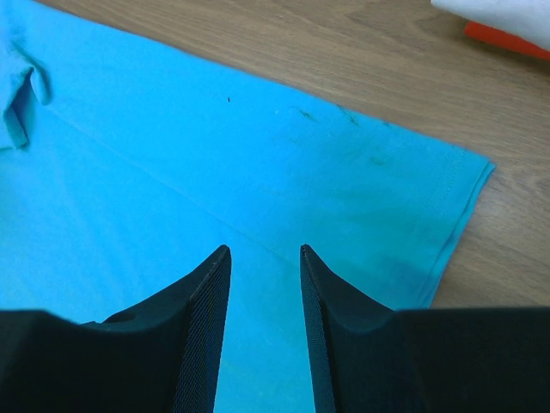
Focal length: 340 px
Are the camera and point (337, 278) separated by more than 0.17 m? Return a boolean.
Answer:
false
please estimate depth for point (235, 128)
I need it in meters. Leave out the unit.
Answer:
0.239
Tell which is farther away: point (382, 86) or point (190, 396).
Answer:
point (382, 86)
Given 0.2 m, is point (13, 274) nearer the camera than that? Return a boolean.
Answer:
false
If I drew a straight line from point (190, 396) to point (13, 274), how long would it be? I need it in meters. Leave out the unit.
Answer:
0.376
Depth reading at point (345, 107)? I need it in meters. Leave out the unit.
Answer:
0.211
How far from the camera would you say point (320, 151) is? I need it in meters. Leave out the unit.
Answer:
0.216
